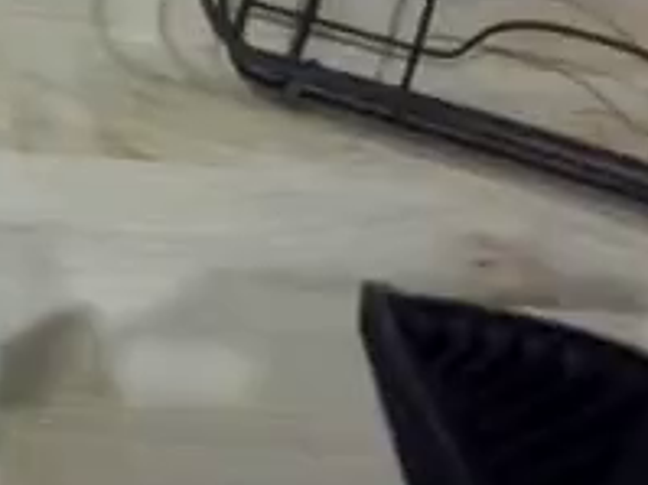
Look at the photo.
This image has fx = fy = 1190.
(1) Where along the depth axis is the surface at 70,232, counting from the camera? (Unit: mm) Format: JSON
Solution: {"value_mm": 443}
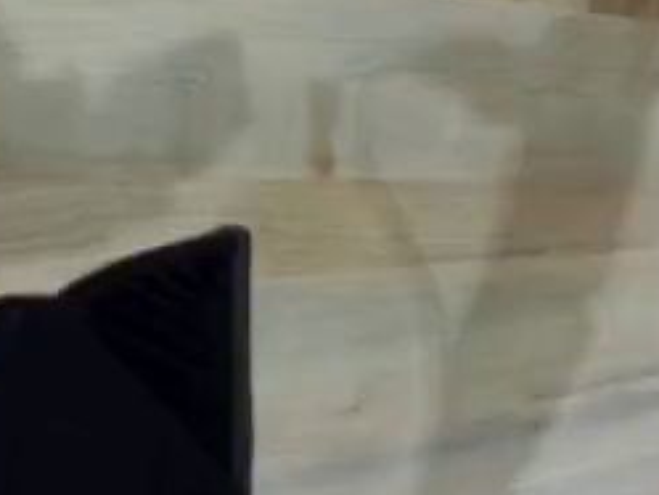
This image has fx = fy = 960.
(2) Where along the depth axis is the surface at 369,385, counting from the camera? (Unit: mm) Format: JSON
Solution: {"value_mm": 502}
